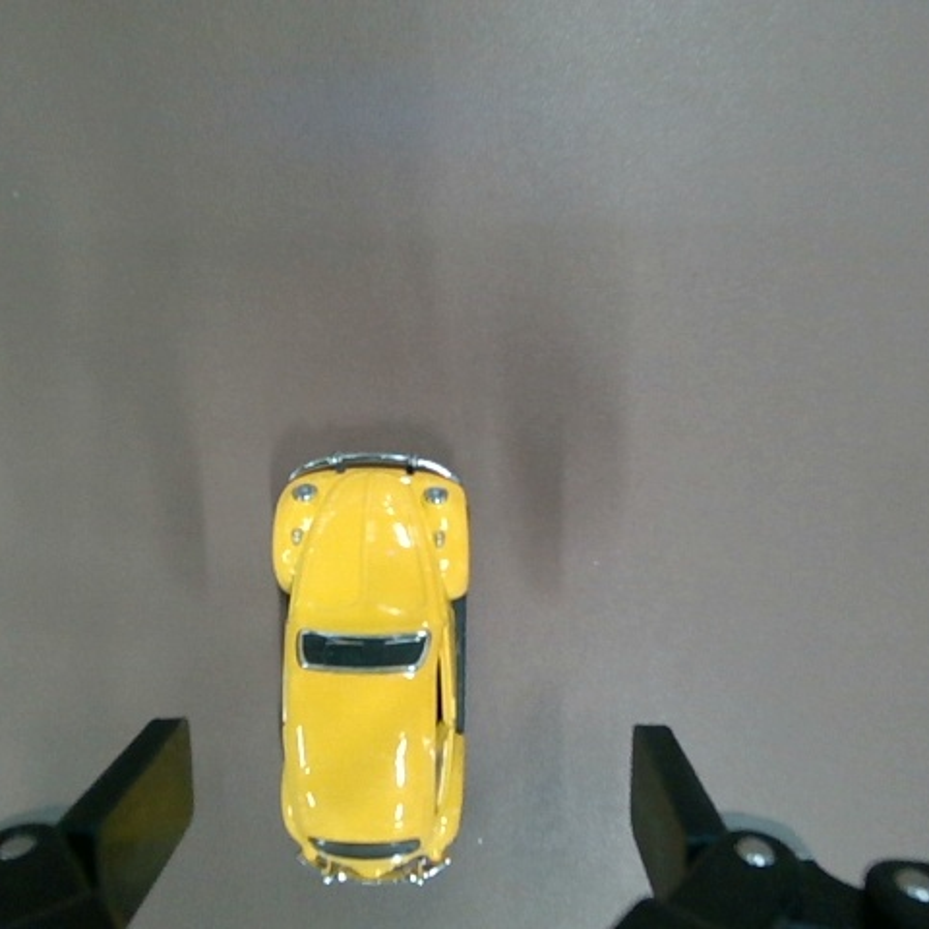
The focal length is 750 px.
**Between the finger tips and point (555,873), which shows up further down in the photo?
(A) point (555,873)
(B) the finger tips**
(A) point (555,873)

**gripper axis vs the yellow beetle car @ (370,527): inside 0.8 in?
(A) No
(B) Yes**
(A) No

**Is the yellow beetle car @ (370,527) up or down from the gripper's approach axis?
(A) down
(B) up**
(B) up

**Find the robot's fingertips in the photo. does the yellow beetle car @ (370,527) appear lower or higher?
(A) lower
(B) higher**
(B) higher

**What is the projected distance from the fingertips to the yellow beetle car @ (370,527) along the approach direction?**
1.2 cm

